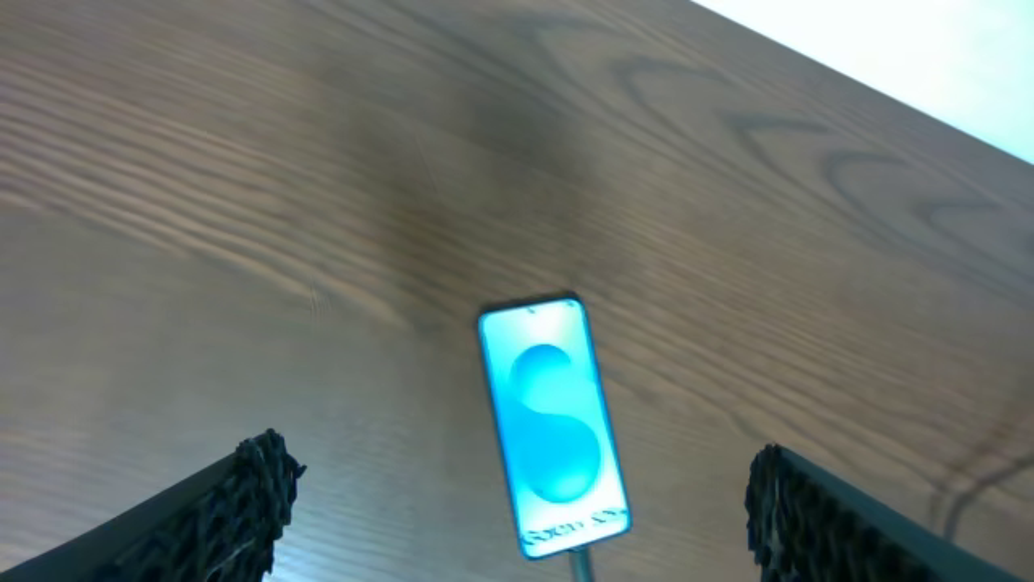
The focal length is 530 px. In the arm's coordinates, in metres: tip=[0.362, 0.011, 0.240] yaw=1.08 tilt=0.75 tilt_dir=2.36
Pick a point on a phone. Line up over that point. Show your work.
Phone: at (569, 500)
Spot straight below the gripper: (413, 442)
Offset right in the picture ≈ 0.099 m
Offset up in the picture ≈ -0.034 m
Picture right, in the arm's axes = (cos(yaw), sin(yaw)) = (cos(1.08), sin(1.08)) = (0.471, 0.882)
Picture up, in the arm's axes = (-sin(yaw), cos(yaw)) = (-0.882, 0.471)
Move = offset right * picture right + offset up * picture up = 0.099 * (0.471, 0.882) + (-0.034) * (-0.882, 0.471) = (0.077, 0.071) m
Target = tip + move = (0.362, 0.011) + (0.077, 0.071) = (0.439, 0.082) m
Length of the move = sqrt(0.077^2 + 0.071^2) = 0.105 m
Lined up before moving (within 0.02 m)? 0.105 >= 0.02, so no
